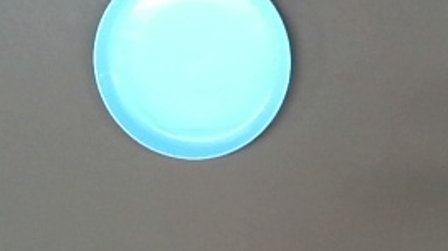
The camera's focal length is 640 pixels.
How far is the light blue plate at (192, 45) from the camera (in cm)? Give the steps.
Physical size ≈ 18.5 cm
Opposite edges: (93, 60), (290, 60)
Apparent size = 290 - 93 = 197 px
Depth = focal length · physical size / apparent size = 640 · 18.5 / 197 = 60.1 cm
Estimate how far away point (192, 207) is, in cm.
63.6
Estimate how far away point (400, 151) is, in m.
0.616
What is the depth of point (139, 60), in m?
0.611
